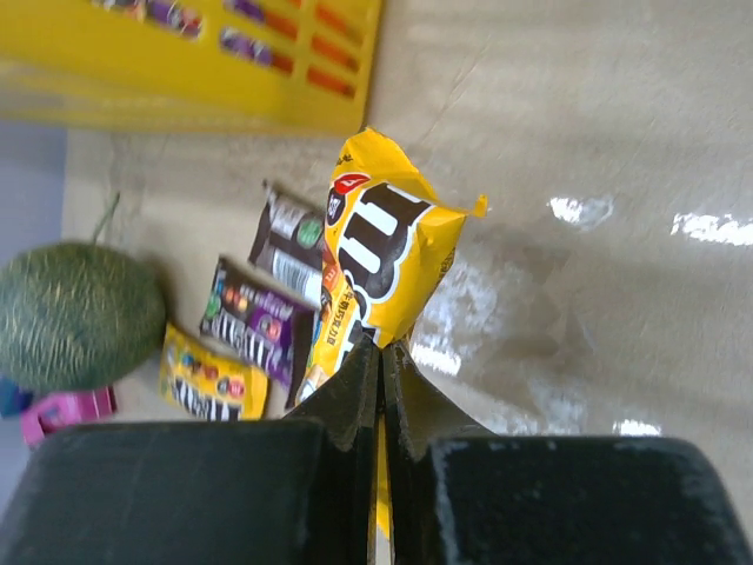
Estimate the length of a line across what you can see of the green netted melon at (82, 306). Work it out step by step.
True size: about 10.7 cm
Endpoints: (82, 244), (82, 389)
Apparent size = 389 - 244 = 145 px
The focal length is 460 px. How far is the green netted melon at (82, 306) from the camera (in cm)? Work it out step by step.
Depth = focal length * true size / apparent size = 460 * 10.7 / 145 = 33.9 cm
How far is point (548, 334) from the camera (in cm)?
21.3
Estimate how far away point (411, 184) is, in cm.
13.9
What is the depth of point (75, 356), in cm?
31.8
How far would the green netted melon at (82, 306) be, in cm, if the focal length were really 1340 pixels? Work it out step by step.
Depth = focal length * true size / apparent size = 1340 * 10.7 / 145 = 98.9 cm
